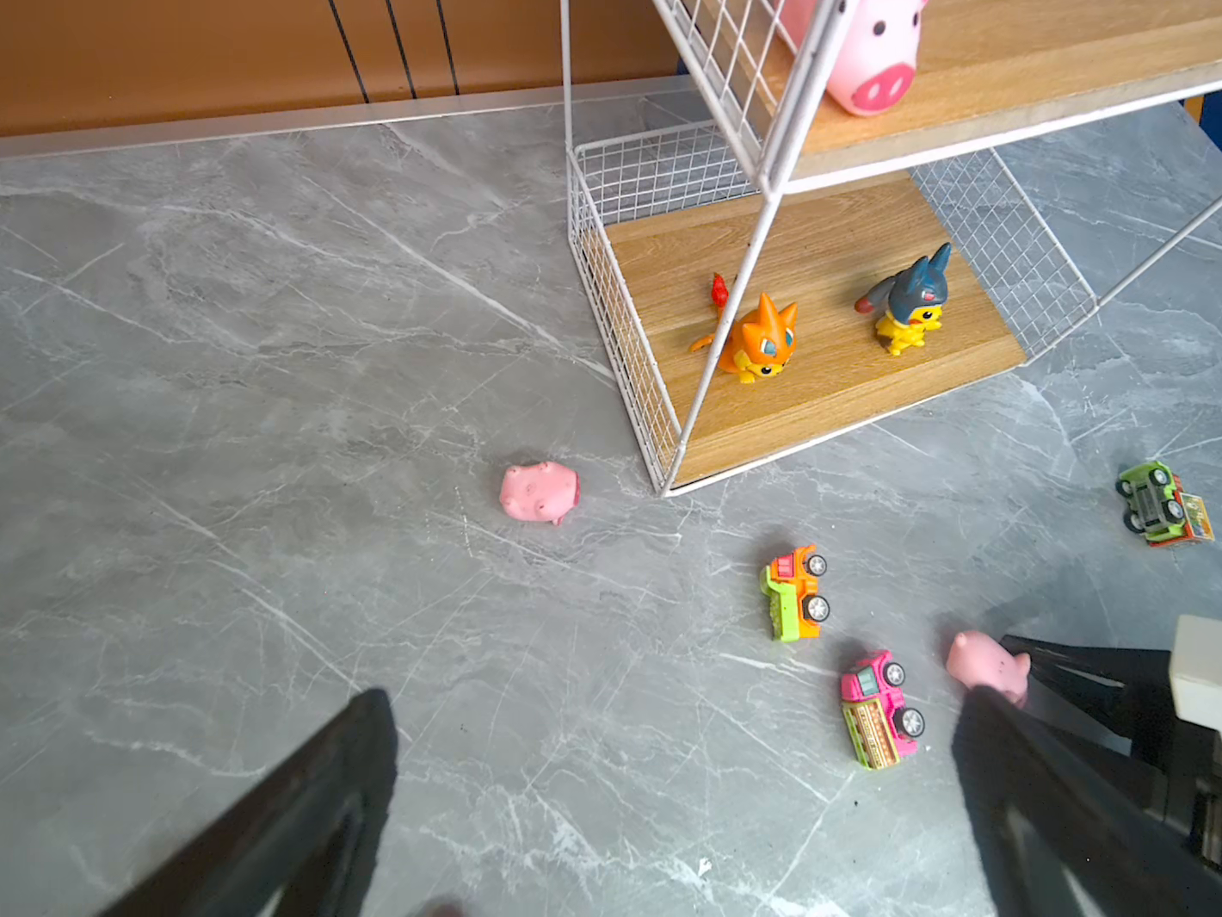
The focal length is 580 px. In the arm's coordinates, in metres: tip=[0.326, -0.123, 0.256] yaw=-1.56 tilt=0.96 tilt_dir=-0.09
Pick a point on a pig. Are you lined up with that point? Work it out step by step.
Pig: at (538, 488)
Going straight down, the gripper lands at: (608, 724)
Gap right in the picture ≈ -0.046 m
Gap up in the picture ≈ 0.110 m
Picture right, in the arm's axes = (cos(yaw), sin(yaw)) = (cos(-1.56), sin(-1.56)) = (0.011, -1.000)
Picture up, in the arm's axes = (-sin(yaw), cos(yaw)) = (1.000, 0.011)
Move = gap right × picture right + gap up × picture up = -0.046 × (0.011, -1.000) + 0.110 × (1.000, 0.011) = (0.109, 0.047) m
New position = tip + move = (0.326, -0.123) + (0.109, 0.047) = (0.435, -0.076) m
Length of the move = √(0.109² + 0.047²) = 0.119 m
Lined up (within 0.02 m)? 0.119 ≥ 0.02, so no
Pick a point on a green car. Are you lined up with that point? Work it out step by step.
Green car: at (1157, 517)
Going straight down, the gripper lands at: (608, 724)
Gap right in the picture ≈ 0.356 m
Gap up in the picture ≈ 0.111 m
Picture right, in the arm's axes = (cos(yaw), sin(yaw)) = (cos(-1.56), sin(-1.56)) = (0.011, -1.000)
Picture up, in the arm's axes = (-sin(yaw), cos(yaw)) = (1.000, 0.011)
Move = gap right × picture right + gap up × picture up = 0.356 × (0.011, -1.000) + 0.111 × (1.000, 0.011) = (0.115, -0.355) m
New position = tip + move = (0.326, -0.123) + (0.115, -0.355) = (0.441, -0.478) m
Length of the move = √(0.115² + (-0.355)²) = 0.373 m
Lined up (within 0.02 m)? 0.373 ≥ 0.02, so no
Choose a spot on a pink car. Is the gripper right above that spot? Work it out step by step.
Pink car: at (882, 721)
Going straight down, the gripper lands at: (608, 724)
Gap right in the picture ≈ 0.141 m
Gap up in the picture ≈ 0.000 m
Picture right, in the arm's axes = (cos(yaw), sin(yaw)) = (cos(-1.56), sin(-1.56)) = (0.011, -1.000)
Picture up, in the arm's axes = (-sin(yaw), cos(yaw)) = (1.000, 0.011)
Move = gap right × picture right + gap up × picture up = 0.141 × (0.011, -1.000) + 0.000 × (1.000, 0.011) = (0.002, -0.141) m
New position = tip + move = (0.326, -0.123) + (0.002, -0.141) = (0.328, -0.264) m
Length of the move = √(0.002² + (-0.141)²) = 0.141 m
Lined up (within 0.02 m)? 0.141 ≥ 0.02, so no
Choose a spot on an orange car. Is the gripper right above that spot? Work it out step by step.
Orange car: at (801, 610)
Going straight down, the gripper lands at: (608, 724)
Gap right in the picture ≈ 0.103 m
Gap up in the picture ≈ 0.052 m
Picture right, in the arm's axes = (cos(yaw), sin(yaw)) = (cos(-1.56), sin(-1.56)) = (0.011, -1.000)
Picture up, in the arm's axes = (-sin(yaw), cos(yaw)) = (1.000, 0.011)
Move = gap right × picture right + gap up × picture up = 0.103 × (0.011, -1.000) + 0.052 × (1.000, 0.011) = (0.053, -0.102) m
New position = tip + move = (0.326, -0.123) + (0.053, -0.102) = (0.379, -0.225) m
Length of the move = √(0.053² + (-0.102)²) = 0.115 m
Lined up (within 0.02 m)? 0.115 ≥ 0.02, so no
